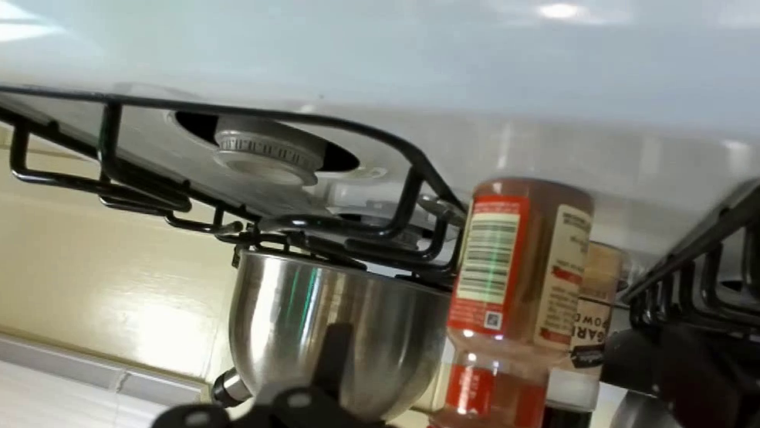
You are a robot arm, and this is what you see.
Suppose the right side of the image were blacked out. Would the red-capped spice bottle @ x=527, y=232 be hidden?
Yes.

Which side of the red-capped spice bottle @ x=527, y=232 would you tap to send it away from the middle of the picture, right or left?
Left.

